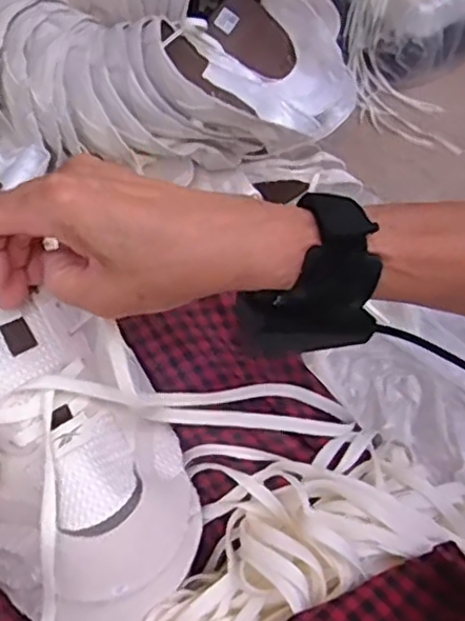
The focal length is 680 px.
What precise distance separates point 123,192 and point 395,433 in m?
0.66

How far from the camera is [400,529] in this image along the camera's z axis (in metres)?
0.39

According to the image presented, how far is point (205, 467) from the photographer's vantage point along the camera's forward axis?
0.42m

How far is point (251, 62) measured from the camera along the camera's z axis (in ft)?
3.00

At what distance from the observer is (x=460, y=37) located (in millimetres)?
1271

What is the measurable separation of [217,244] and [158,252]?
0.03 m

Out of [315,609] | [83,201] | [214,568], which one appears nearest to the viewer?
[83,201]

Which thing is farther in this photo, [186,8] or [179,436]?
[186,8]

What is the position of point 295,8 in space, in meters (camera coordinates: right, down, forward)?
(0.082, -0.396, 0.865)

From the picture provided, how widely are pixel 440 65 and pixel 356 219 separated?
1.10m

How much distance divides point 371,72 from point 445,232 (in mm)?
1087

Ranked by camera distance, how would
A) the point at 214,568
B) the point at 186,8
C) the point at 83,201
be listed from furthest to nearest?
the point at 186,8 > the point at 214,568 > the point at 83,201

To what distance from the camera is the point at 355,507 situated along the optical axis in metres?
0.39

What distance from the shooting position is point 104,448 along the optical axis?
380 millimetres

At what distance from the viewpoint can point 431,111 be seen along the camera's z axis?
4.210 ft

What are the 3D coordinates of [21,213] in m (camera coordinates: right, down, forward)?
(-0.095, -0.044, 0.298)

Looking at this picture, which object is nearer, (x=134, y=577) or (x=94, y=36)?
(x=134, y=577)

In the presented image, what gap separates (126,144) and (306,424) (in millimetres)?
438

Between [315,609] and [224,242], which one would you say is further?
[315,609]

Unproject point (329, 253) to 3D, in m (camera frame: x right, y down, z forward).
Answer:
(0.043, -0.026, 0.307)

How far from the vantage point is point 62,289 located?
1.084 ft

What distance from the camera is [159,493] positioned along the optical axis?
38.8 cm

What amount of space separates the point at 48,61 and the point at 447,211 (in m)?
0.55
